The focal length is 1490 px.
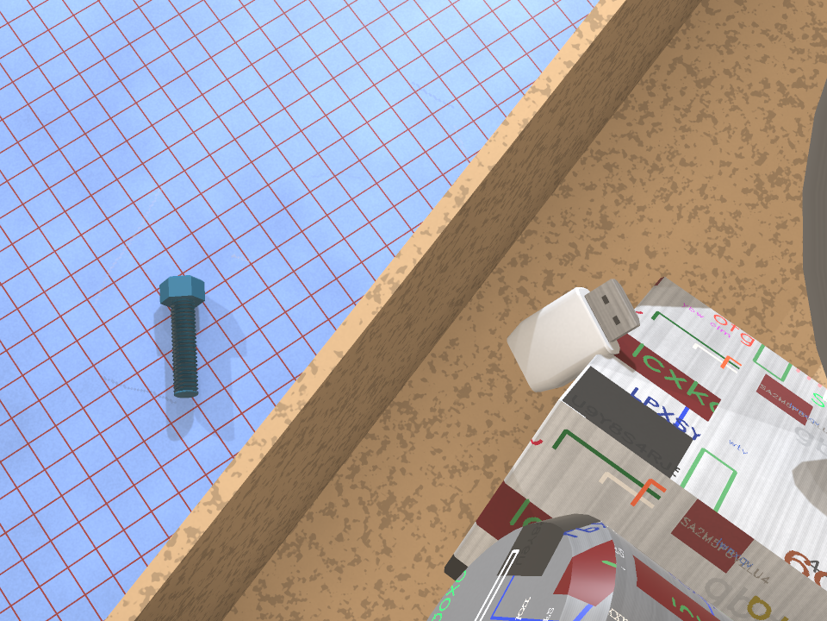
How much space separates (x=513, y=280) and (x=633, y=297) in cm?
3.9

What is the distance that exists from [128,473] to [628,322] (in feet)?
0.57

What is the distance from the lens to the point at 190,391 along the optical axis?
46.5 cm

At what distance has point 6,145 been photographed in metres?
0.50

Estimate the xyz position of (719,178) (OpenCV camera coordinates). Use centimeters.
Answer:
(10.3, -4.4, 50.0)

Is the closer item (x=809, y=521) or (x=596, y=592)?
(x=596, y=592)

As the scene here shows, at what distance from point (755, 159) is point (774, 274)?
1.61 inches

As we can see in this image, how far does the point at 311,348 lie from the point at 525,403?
7.1 centimetres

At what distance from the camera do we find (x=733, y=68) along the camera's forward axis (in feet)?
1.68

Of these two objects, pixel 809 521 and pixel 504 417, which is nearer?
pixel 809 521

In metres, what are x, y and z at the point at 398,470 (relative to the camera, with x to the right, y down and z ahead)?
(-0.005, 0.050, 0.466)

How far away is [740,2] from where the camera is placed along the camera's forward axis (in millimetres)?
521

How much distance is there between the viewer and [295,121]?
0.51m

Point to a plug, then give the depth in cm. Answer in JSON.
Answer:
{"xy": [571, 334], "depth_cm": 38.9}

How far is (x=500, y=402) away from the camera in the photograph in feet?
1.56

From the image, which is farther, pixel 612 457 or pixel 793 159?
pixel 793 159

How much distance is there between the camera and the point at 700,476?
1.184ft

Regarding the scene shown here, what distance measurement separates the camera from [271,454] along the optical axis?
354 mm
